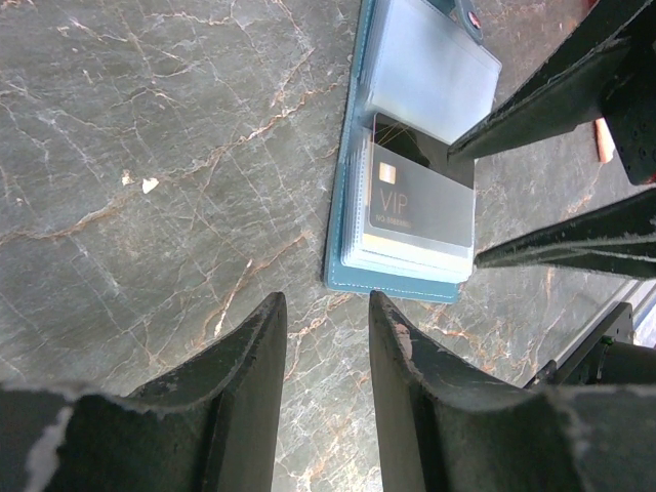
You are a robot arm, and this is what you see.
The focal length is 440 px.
Operator: Depth comparison between point (15,407) and point (34,83): which is farther?
[A] point (15,407) [B] point (34,83)
Robot: [B]
Operator: Next: point (395,252) or point (96,268), which is closer to the camera?
[A] point (395,252) [B] point (96,268)
Robot: [B]
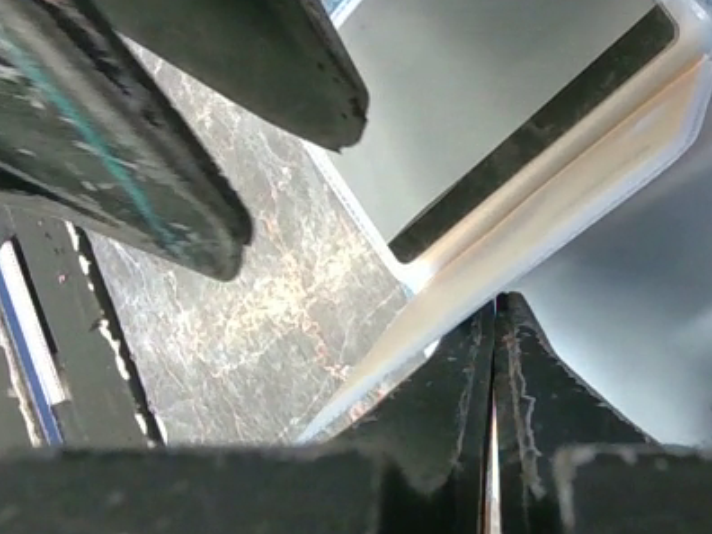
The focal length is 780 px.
Operator: Depth comparison between point (333,265) and point (405,220): which is farther?
[A] point (405,220) [B] point (333,265)
Robot: [B]
Operator: Next: point (92,209) or point (445,394), which is closer to the camera?
[A] point (92,209) [B] point (445,394)
Robot: [B]
